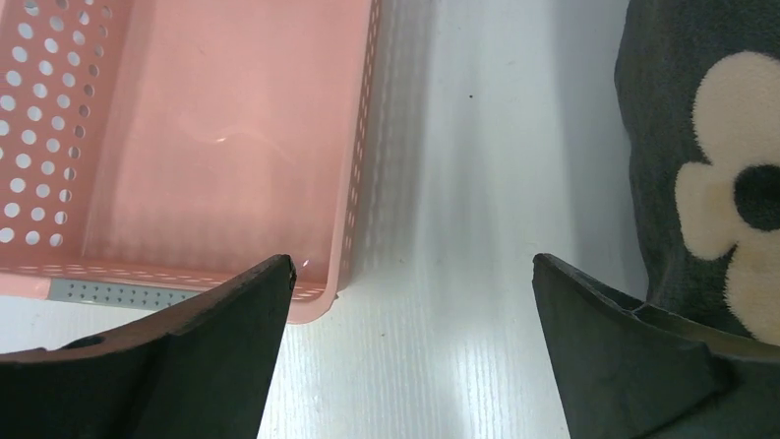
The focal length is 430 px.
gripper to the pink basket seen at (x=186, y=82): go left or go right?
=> Left
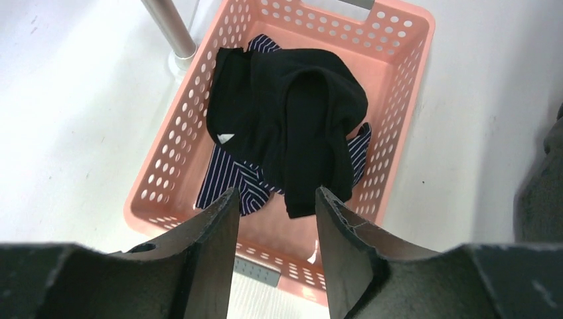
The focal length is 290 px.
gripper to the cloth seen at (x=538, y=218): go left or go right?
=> Right
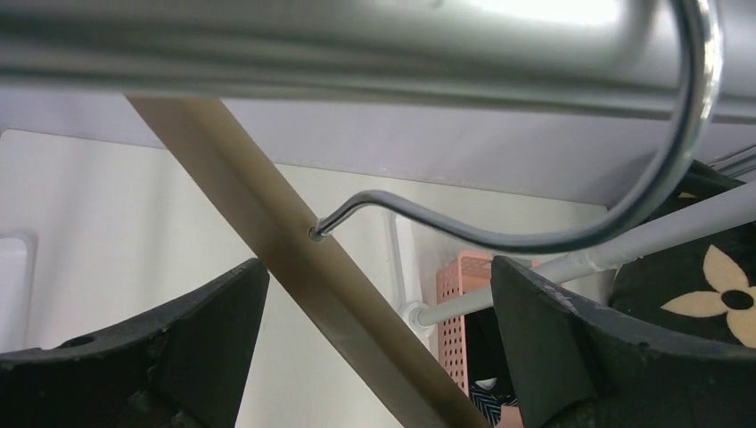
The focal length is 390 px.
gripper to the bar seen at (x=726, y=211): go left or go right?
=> Right
